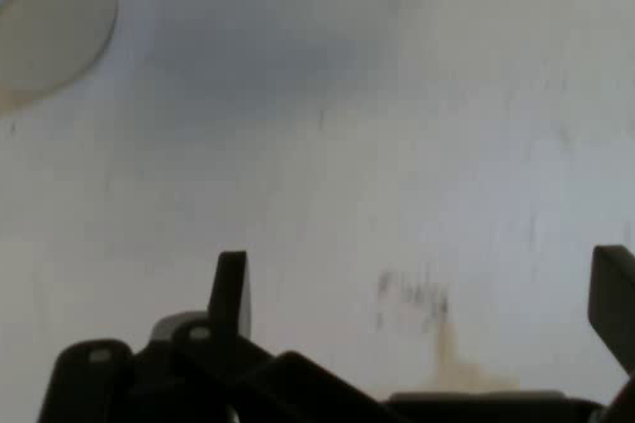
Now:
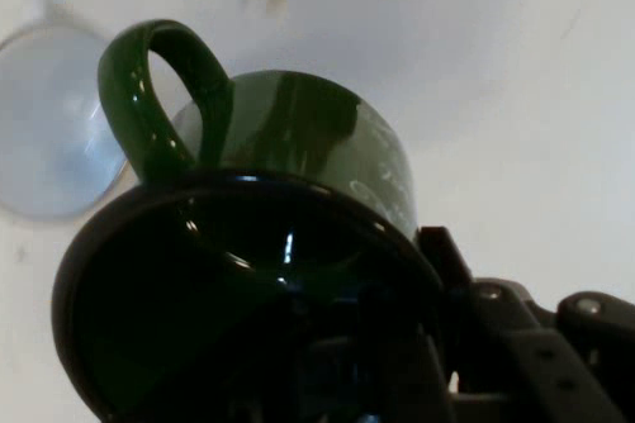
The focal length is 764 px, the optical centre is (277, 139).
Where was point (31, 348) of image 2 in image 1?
out of view
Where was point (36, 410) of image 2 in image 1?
out of view
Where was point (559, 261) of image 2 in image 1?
[449, 184]
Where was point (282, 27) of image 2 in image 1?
out of view
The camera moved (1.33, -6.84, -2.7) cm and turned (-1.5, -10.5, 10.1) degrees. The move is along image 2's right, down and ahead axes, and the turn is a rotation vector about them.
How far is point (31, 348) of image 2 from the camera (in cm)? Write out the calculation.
Match in image 1: out of view, so can't triangulate
Depth ≈ 49.1 cm
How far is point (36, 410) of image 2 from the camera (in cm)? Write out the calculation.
Match in image 1: out of view, so can't triangulate
Depth ≈ 48.4 cm
